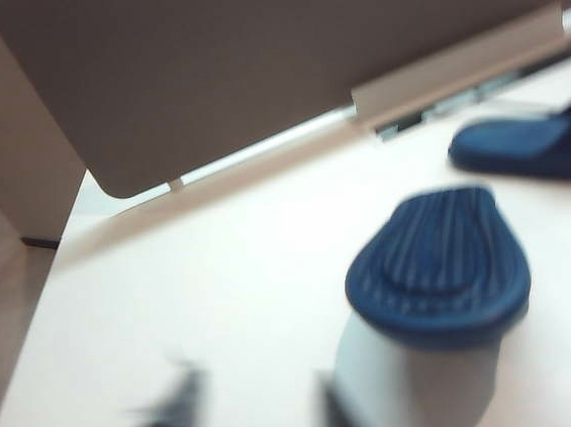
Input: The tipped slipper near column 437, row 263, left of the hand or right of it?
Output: Aligning the TCP with the tipped slipper near column 437, row 263 requires a shift to the right.
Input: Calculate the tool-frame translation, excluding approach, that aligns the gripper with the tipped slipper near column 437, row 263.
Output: The in-plane displacement from the gripper axis to the tipped slipper near column 437, row 263 amounts to 9.0 cm to the right and 9.1 cm down.
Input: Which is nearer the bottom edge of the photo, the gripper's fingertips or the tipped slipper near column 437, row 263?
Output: The gripper's fingertips are closer to the bottom edge than the tipped slipper near column 437, row 263.
